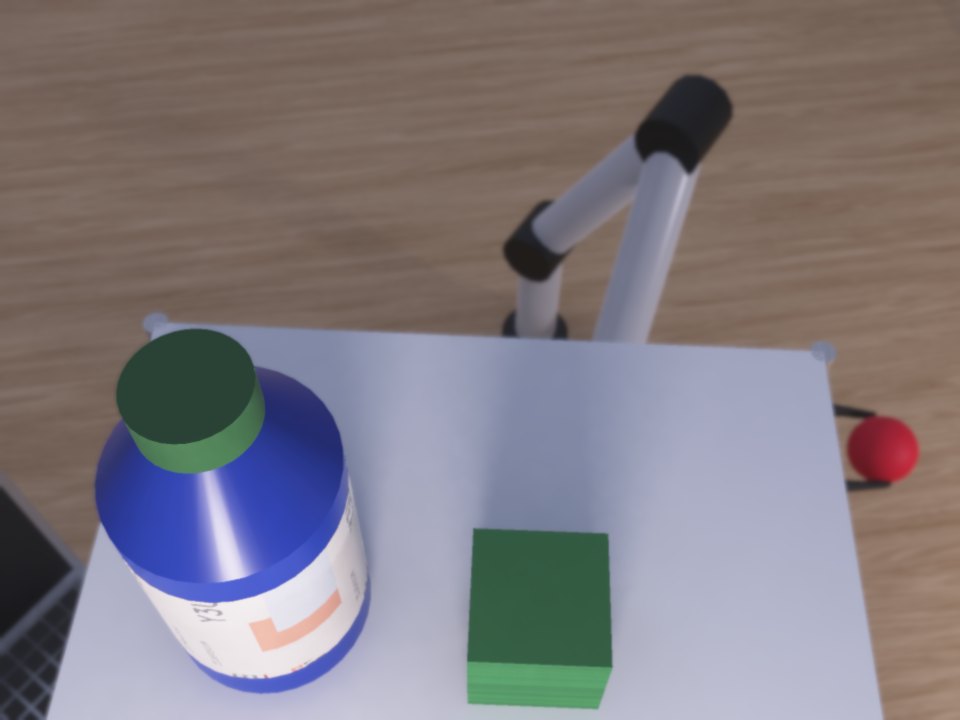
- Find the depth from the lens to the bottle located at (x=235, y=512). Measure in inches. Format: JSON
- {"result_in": 9.4}
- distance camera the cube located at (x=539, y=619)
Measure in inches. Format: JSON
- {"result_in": 11.3}
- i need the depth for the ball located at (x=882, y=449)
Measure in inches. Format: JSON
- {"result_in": 35.1}
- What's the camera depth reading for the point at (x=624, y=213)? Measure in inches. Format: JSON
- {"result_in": 48.5}
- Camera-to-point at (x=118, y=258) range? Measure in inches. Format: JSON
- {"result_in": 46.9}
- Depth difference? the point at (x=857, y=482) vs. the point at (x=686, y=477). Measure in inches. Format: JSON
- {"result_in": 21.1}
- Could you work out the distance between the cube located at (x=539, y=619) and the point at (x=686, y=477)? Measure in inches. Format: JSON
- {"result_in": 3.6}
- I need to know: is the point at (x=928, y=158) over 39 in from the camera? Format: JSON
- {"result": true}
